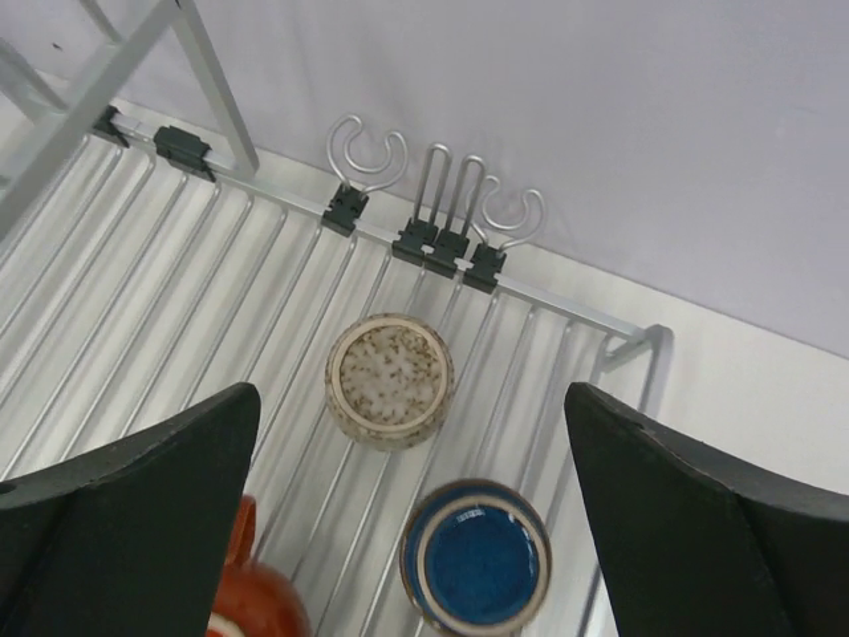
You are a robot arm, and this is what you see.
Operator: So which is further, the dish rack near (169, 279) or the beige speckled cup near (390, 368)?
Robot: dish rack
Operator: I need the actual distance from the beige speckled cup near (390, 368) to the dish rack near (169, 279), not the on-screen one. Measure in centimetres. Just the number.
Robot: 18.6
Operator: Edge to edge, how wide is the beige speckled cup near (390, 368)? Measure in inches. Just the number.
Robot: 2.5
